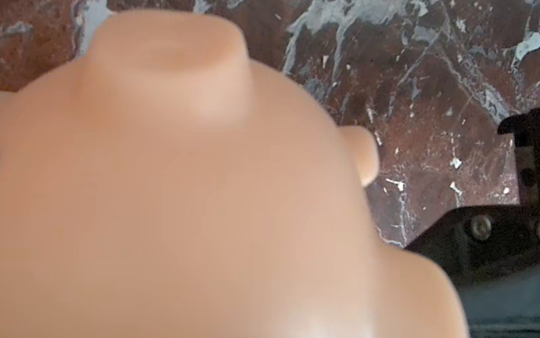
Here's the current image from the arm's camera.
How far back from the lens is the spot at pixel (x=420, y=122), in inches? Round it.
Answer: I'd estimate 10 inches.
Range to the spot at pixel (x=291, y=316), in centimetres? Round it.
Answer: It's 7 centimetres away.
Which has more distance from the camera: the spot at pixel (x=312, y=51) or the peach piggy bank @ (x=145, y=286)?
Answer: The spot at pixel (x=312, y=51) is further.
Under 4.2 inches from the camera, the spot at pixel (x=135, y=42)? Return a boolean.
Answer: true
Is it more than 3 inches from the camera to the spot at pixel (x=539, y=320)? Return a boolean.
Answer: true
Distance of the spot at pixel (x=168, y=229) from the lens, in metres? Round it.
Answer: Roughly 0.07 metres from the viewpoint.
